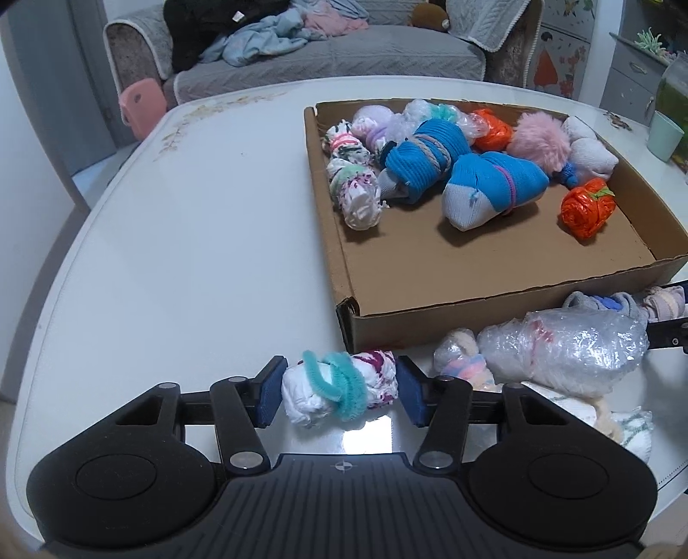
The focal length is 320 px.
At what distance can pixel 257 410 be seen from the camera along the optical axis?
0.098m

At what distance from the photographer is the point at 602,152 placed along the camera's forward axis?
0.208m

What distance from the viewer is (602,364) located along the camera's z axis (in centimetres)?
10.7

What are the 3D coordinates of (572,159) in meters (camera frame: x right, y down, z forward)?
(0.218, -0.125, 0.230)

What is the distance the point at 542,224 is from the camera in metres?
0.215

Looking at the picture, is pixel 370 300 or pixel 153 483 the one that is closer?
pixel 153 483

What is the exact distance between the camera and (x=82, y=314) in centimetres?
20.7

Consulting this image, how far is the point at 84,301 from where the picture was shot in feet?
0.705

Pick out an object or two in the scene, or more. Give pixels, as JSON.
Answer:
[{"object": "teal hair tie", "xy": [339, 387]}]

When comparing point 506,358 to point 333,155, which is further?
point 333,155

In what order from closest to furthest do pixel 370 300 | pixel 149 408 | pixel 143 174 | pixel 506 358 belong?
pixel 149 408, pixel 506 358, pixel 370 300, pixel 143 174

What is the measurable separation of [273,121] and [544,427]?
400 mm

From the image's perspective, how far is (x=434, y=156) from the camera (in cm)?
20.6

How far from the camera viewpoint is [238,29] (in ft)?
2.583

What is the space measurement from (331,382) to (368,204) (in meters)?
0.115

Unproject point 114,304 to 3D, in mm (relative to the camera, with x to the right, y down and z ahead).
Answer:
(-189, 12, 211)

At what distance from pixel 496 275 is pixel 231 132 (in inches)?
13.45

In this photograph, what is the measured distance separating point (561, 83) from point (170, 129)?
159.0 cm
